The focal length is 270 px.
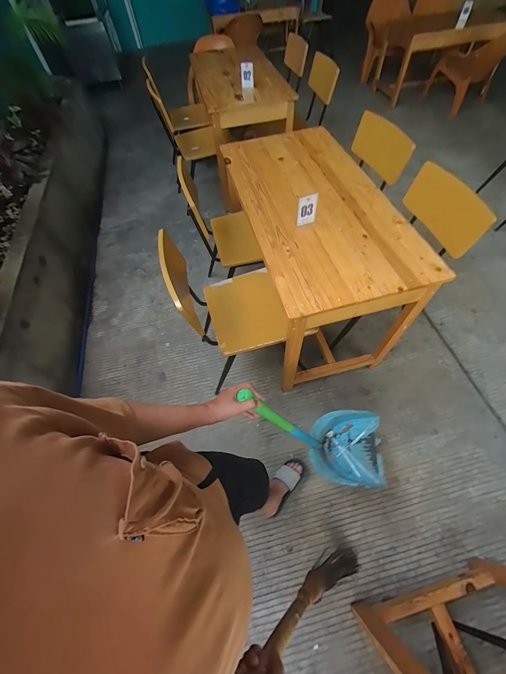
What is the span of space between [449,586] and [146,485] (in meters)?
1.318

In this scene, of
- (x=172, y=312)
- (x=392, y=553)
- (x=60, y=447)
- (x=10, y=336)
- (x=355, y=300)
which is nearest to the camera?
(x=60, y=447)

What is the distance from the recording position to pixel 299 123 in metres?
2.279

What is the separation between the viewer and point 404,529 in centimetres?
116.3

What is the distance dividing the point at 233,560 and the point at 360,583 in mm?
1088

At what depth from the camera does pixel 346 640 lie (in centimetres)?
100.7

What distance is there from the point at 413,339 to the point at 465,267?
2.722ft

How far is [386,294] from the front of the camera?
2.961 feet

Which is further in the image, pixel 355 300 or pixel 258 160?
pixel 258 160

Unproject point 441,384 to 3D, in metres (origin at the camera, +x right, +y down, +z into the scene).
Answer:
(1.035, 0.262, 1.500)

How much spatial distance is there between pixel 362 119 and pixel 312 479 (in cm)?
186.5

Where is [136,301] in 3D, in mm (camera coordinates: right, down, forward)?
(-858, -258, 2012)

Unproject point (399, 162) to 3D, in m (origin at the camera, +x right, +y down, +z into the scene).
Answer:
(0.755, -0.898, 1.403)

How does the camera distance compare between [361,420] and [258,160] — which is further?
[258,160]

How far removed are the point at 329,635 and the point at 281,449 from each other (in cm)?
66.7

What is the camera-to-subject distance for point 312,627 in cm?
103.0

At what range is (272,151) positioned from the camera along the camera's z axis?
1384 mm

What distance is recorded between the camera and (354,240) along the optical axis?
1.040 meters

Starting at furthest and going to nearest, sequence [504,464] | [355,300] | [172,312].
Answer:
[172,312] → [504,464] → [355,300]

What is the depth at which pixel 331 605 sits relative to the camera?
41.45 inches

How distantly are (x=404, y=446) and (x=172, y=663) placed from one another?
1.391 m

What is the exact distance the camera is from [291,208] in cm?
119.1

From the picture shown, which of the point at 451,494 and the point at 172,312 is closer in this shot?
the point at 451,494
